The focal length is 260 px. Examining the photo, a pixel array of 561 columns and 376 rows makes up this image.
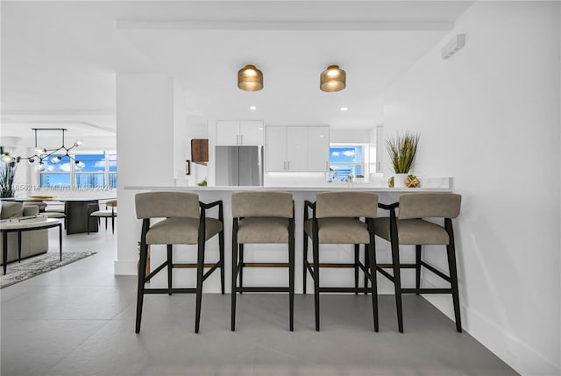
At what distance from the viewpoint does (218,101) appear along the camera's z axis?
158 inches

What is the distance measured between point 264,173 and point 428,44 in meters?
3.62

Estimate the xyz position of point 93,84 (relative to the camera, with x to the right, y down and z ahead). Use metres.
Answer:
(-2.52, -1.39, 3.55)

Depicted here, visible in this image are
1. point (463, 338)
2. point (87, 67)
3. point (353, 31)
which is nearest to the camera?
point (463, 338)

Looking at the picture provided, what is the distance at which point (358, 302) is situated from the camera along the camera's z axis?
2.33m

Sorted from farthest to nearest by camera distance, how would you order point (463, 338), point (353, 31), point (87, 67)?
point (87, 67), point (353, 31), point (463, 338)

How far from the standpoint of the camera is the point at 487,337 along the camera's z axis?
5.61 feet

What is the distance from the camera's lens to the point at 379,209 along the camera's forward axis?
248 centimetres

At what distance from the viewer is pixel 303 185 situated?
227 inches

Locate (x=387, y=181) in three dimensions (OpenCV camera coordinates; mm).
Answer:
(1344, -77, 3326)

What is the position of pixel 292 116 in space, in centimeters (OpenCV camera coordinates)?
(22, -133, 489)

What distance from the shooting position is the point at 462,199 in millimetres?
1988

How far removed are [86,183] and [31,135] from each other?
1868 millimetres

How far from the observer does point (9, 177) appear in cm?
705

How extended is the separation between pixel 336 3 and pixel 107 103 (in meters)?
4.19

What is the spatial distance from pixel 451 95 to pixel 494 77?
0.44m

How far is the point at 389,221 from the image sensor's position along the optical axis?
2012mm

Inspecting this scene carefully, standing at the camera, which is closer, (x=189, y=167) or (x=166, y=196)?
(x=166, y=196)

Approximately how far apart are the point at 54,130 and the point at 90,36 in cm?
586

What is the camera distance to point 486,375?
4.80ft

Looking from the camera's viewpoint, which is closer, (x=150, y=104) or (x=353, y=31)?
(x=353, y=31)

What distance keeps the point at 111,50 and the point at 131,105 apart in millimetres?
639

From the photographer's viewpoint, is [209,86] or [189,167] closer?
[209,86]
